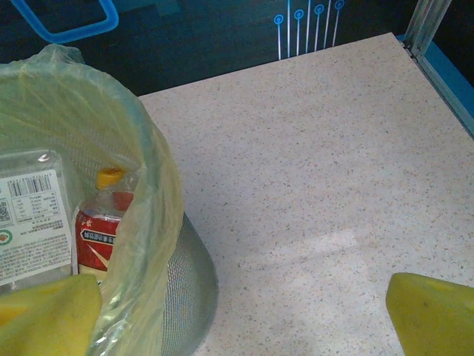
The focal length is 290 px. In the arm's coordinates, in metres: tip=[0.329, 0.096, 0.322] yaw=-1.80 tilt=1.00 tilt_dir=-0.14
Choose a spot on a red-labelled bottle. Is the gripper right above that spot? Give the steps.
Red-labelled bottle: pixel (104, 233)
Where the gripper would land: (277, 334)
Error right in the picture ~ -0.101 m
Error up in the picture ~ 0.049 m
Picture right, in the arm's axes = (cos(yaw), sin(yaw)) = (cos(-1.80), sin(-1.80)) = (-0.227, -0.974)
Picture up, in the arm's axes = (-sin(yaw), cos(yaw)) = (0.974, -0.227)
Move = error right * picture right + error up * picture up = -0.101 * (-0.227, -0.974) + 0.049 * (0.974, -0.227) = (0.071, 0.087) m
Goal = tip + move = (0.329, 0.096) + (0.071, 0.087) = (0.400, 0.183) m
Distance to move = sqrt(0.071**2 + 0.087**2) = 0.112 m
Lined up (within 0.02 m)? 0.112 >= 0.02, so no
